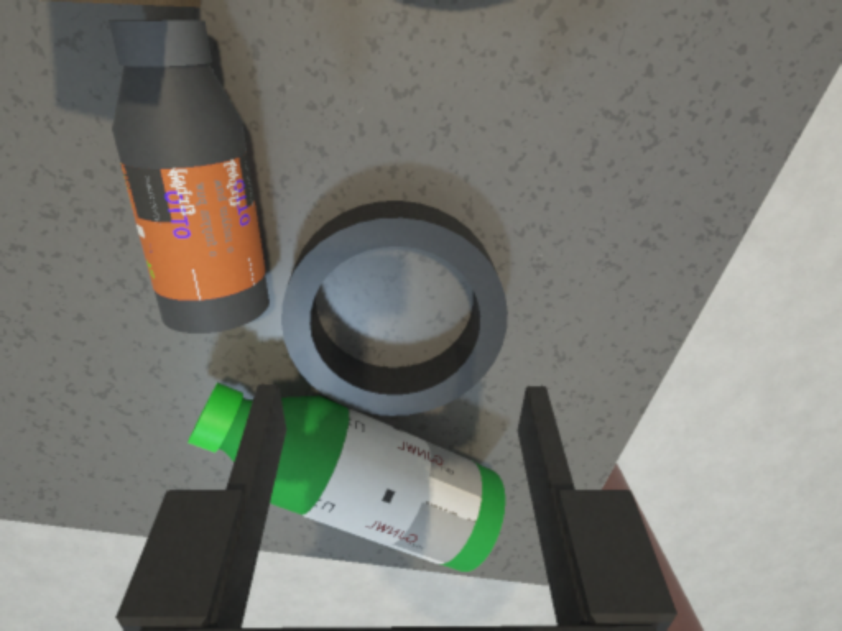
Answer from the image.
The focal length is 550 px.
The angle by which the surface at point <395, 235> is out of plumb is 90°.
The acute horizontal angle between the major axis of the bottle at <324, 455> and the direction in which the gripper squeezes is 30°.
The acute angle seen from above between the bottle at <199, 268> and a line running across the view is 90°.
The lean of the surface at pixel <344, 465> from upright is 47°.
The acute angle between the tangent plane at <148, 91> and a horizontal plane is 24°.
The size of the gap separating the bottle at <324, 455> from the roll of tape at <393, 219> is 0.004 m.
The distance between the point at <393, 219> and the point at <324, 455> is 0.110 m.
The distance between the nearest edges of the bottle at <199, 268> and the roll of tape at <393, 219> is 0.006 m.
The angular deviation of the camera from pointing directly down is 29°.
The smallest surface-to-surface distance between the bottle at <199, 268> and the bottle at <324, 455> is 0.039 m.
